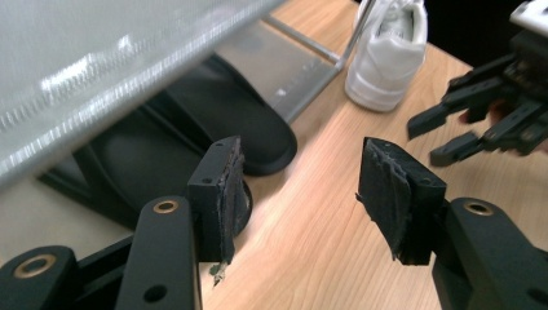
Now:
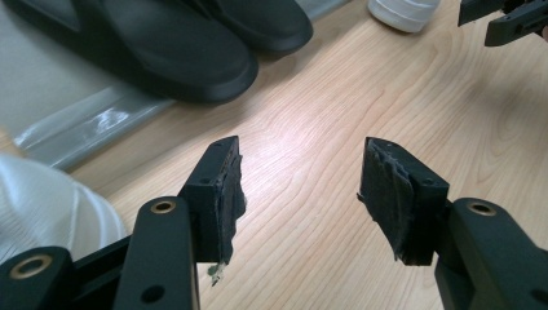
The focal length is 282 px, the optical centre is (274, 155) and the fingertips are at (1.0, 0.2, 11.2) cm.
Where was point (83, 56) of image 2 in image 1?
[96, 211]
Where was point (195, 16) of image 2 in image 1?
[189, 154]
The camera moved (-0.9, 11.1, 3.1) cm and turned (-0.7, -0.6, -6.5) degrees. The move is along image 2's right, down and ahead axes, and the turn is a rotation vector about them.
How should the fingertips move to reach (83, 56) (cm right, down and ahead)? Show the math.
Same point in image 1: (96, 211)
Lens distortion: small
With the camera's turn undone = (96, 211) rotated by (0.7, 0.6, 6.5) degrees = (95, 187)
Disparity in y = 187 - 56 = 131 px
Pixels from centre = 187 - 155 = 32 px
Depth = (focal length × move down - pixels from centre × move ahead) / disparity = (282 × 11.1 - 32 × 3.1) / 131 = (3130.2 - 99.2) / 131 = 3031 / 131 = 23.1 cm
Right of the camera ≈ -15.8 cm
Down from the camera ≈ -8.2 cm
Offset = (right, down, depth) - fingertips = (-15.8, -8.2, 23.1) - (1.0, 0.2, 11.2) = (-16.8, -8.4, 11.9) cm
Between the fingers? no
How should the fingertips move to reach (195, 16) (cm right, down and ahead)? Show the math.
Same point in image 1: (189, 154)
Lens distortion: small
With the camera's turn undone = (189, 154) rotated by (0.7, 0.6, 6.5) degrees = (193, 141)
Disparity in y = 141 - 16 = 125 px
Pixels from centre = 141 - 155 = -14 px
Depth = (focal length × move down - pixels from centre × move ahead) / disparity = (282 × 11.1 - (-14) × 3.1) / 125 = (3130.2 - (-43.4)) / 125 = 3173.6 / 125 = 25.4 cm
Right of the camera ≈ -7.1 cm
Down from the camera ≈ -12.7 cm
Offset = (right, down, depth) - fingertips = (-7.1, -12.7, 25.4) - (1.0, 0.2, 11.2) = (-8.1, -12.9, 14.2) cm
Between the fingers? no
